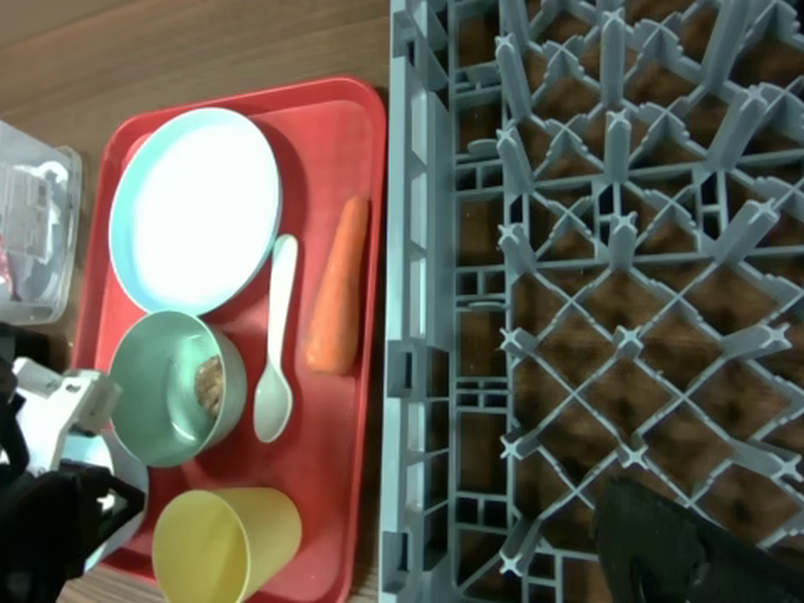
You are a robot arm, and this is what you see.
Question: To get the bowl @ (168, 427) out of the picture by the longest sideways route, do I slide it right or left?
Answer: right

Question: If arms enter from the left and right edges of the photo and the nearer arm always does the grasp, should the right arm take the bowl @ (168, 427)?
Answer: no

